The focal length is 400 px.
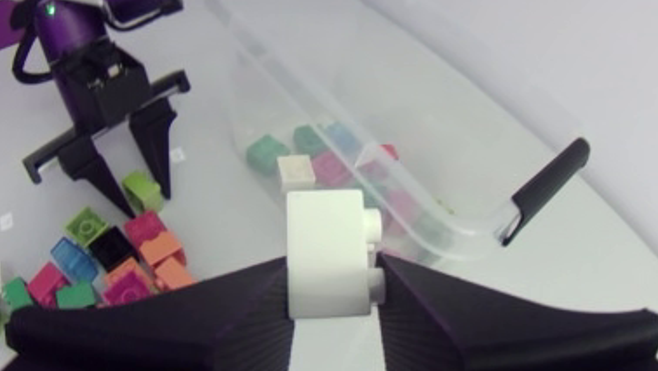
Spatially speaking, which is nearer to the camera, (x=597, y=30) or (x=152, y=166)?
(x=152, y=166)

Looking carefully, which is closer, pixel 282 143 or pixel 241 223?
pixel 282 143

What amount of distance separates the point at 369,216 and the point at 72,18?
0.27 meters

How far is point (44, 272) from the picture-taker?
9.72 inches

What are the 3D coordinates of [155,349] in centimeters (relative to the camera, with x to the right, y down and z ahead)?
(-1.9, 1.9, 3.9)

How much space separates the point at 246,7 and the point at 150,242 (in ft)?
0.70

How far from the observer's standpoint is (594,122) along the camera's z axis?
469 millimetres

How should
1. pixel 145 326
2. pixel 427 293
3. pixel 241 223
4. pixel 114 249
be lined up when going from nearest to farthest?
pixel 145 326 < pixel 427 293 < pixel 114 249 < pixel 241 223

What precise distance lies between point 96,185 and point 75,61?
99 millimetres

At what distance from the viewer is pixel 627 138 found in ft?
1.42

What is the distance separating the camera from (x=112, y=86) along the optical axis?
0.24 meters

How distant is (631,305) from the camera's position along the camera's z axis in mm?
360

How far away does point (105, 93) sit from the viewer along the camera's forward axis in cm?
23.3

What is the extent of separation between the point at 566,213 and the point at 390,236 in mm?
345

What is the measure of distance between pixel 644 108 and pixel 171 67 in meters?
0.64

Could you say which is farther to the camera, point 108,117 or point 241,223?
point 241,223

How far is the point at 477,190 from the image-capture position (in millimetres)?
348

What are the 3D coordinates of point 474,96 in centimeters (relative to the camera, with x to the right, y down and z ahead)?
(12.6, -7.6, 32.2)

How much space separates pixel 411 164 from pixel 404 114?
53mm

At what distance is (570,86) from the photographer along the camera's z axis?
480mm

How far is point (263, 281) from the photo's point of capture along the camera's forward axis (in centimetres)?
7.6

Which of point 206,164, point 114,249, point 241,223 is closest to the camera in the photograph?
point 114,249

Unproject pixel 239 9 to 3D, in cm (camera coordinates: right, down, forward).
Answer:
(-6.4, -12.2, 25.4)
